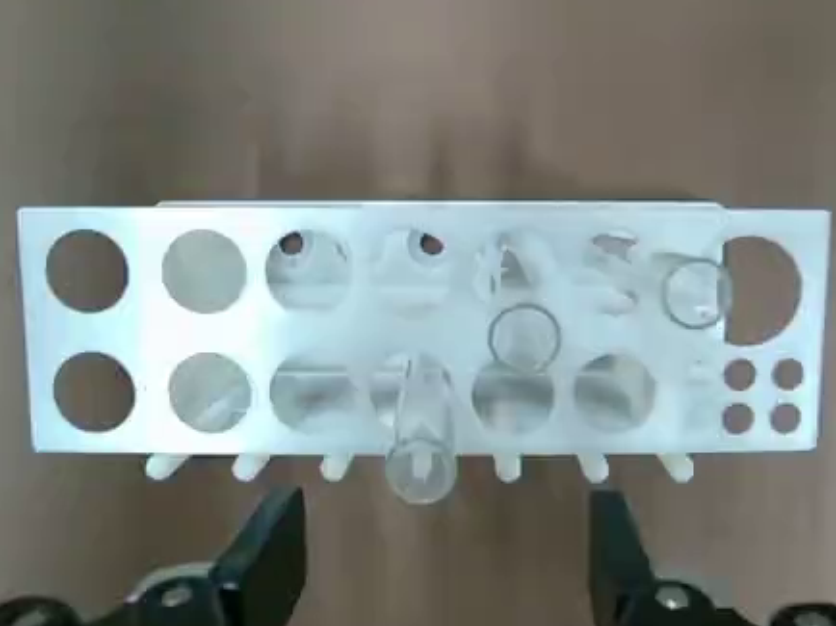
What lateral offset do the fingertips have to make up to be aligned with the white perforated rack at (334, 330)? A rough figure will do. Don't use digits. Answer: Left: thirty-five millimetres.
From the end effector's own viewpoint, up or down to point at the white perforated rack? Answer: Up.
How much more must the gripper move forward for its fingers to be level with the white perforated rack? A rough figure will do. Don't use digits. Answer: Fifty-two millimetres.
